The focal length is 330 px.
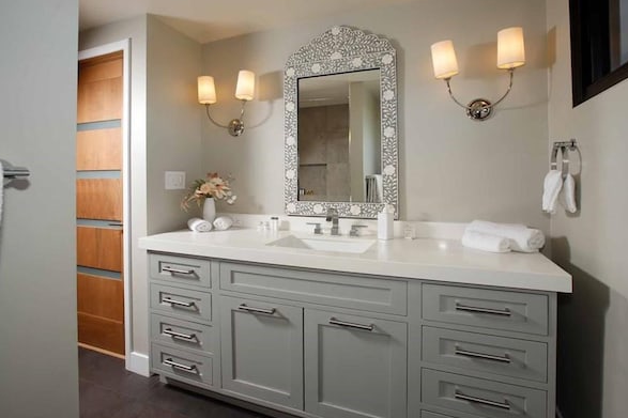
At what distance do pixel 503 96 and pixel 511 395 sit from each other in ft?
4.68

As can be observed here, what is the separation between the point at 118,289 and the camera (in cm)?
229

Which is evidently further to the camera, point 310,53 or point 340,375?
point 310,53

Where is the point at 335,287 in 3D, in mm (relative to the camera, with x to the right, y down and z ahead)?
(95, 351, 1483)

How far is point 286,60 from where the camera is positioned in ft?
7.29

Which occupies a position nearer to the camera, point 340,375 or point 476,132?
point 340,375

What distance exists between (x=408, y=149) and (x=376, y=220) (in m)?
0.46

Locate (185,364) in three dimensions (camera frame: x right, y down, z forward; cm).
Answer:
(-72, 87, 184)

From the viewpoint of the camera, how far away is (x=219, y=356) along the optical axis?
173cm

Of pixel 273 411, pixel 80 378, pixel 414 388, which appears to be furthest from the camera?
pixel 80 378

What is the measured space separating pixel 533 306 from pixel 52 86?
163 cm

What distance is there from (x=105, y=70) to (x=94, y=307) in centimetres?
170

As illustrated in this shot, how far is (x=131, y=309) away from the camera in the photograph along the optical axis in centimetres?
218

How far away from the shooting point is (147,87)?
2.05m

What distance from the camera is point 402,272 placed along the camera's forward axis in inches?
53.0

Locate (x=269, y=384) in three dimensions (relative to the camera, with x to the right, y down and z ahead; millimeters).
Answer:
(-224, 870, 1631)

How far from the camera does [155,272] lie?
1.89 metres

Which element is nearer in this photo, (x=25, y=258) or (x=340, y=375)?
(x=25, y=258)

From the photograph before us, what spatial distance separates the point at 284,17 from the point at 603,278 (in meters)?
2.13

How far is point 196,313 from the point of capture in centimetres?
178

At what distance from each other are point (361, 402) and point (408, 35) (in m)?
1.96

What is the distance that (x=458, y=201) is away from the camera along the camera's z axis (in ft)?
6.16

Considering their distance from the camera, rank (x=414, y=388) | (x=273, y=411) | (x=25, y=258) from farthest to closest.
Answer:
(x=273, y=411) → (x=414, y=388) → (x=25, y=258)
